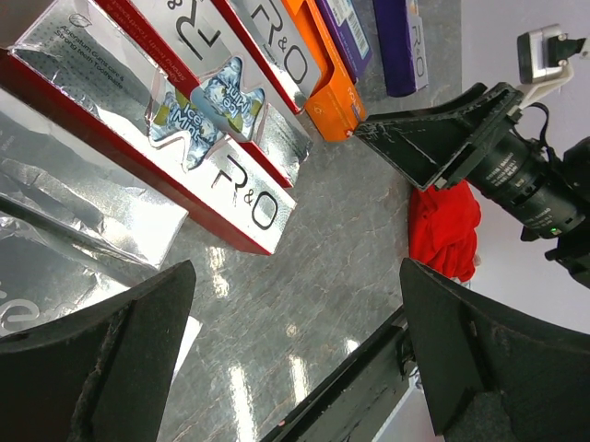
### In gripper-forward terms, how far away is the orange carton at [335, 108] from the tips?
Still 21.3 cm.

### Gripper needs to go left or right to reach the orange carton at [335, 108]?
Pretty sure it's right.

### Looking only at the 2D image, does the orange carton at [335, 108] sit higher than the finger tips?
Yes.

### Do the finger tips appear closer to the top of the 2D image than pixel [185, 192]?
No.

